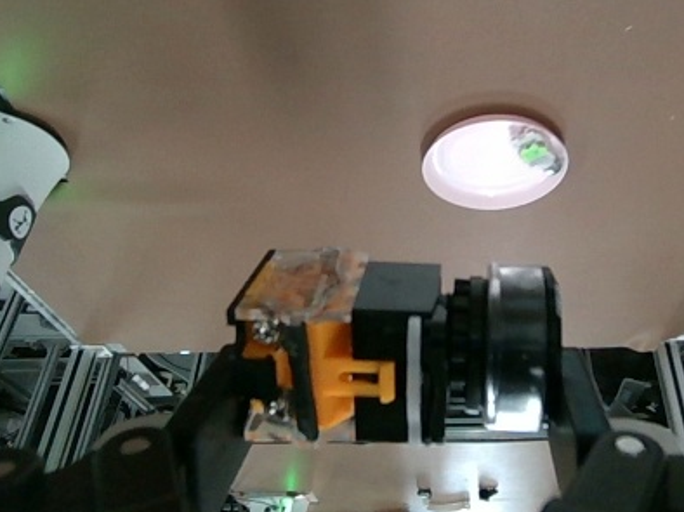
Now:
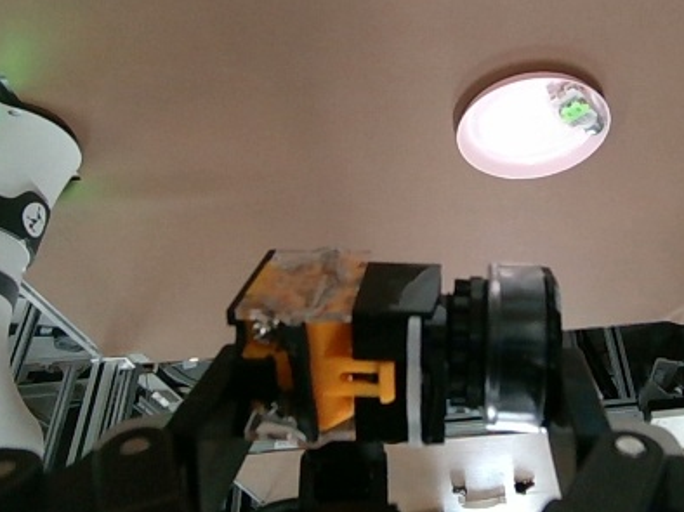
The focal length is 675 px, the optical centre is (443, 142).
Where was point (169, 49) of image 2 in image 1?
[155, 73]
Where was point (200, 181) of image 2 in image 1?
[180, 191]
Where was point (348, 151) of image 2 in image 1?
[320, 173]
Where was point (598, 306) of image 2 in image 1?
hidden
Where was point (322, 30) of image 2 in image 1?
[298, 65]
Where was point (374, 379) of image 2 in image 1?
moved
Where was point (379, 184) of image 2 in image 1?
[349, 205]
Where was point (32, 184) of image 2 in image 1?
[20, 188]
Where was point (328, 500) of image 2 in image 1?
moved
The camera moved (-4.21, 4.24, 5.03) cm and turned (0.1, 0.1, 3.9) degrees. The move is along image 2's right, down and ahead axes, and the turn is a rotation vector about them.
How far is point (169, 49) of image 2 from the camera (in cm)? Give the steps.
In image 1: (155, 73)
Lens distortion: small
With the camera's turn undone = (155, 73) rotated by (-0.1, -0.1, -3.9) degrees = (150, 94)
Shift in y = 94 - 49 = 45 px
Pixels from centre = 94 - 142 = -48 px
Depth = (focal length * move down - pixels from centre * move ahead) / shift = (675 * 4.24 - (-48) * 5.03) / 45 = (2862 - (-241.44)) / 45 = 3103.44 / 45 = 69.0 cm
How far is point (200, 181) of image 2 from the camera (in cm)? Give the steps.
In image 1: (180, 191)
Lens distortion: small
With the camera's turn undone = (180, 191) rotated by (-0.1, -0.1, -3.9) degrees = (183, 210)
Shift in y = 210 - 181 = 29 px
Pixels from centre = 210 - 142 = 68 px
Depth = (focal length * move down - pixels from centre * move ahead) / shift = (675 * 4.24 - 68 * 5.03) / 29 = (2862 - 342.04) / 29 = 2519.96 / 29 = 86.9 cm
